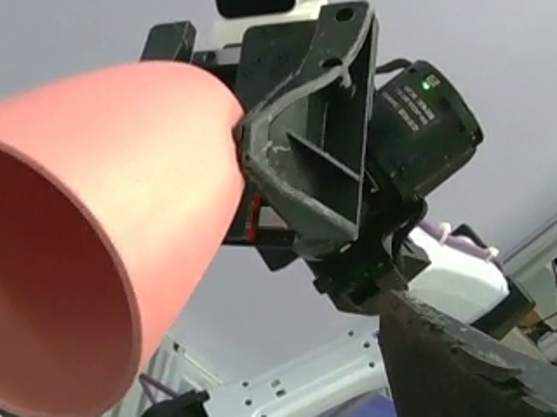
Looking at this photo, what's the depth of point (343, 33)?
A) 27 cm
B) 56 cm
A
Could you estimate how far point (383, 264) is from the camera?
A) 11 cm
B) 39 cm
C) 6 cm
D) 21 cm
B
depth from camera for point (209, 339)
A) 60 cm
B) 94 cm
B
What's the range from the camera to point (46, 278)?
A) 6 cm
B) 19 cm
C) 3 cm
D) 11 cm
B
how far away is point (253, 266) from point (46, 278)
A) 71 cm
B) 42 cm
C) 120 cm
D) 204 cm
A
Distance of point (157, 218) from the lens?
A) 4 cm
B) 15 cm
C) 8 cm
B
Measure the straight-line distance from point (354, 138) to point (157, 218).
A) 8 cm
B) 14 cm
B
